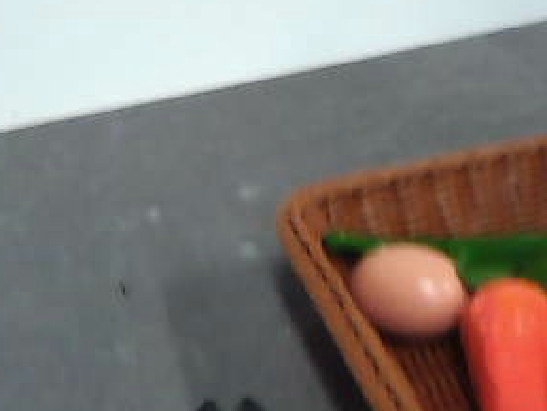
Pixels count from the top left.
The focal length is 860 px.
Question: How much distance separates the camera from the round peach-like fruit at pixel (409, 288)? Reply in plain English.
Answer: Roughly 40.3 centimetres from the viewpoint.

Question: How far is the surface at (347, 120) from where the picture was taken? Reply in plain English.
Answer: Close to 70.1 centimetres.

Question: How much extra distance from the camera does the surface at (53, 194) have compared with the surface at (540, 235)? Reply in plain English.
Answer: Roughly 21.5 centimetres farther from the camera.

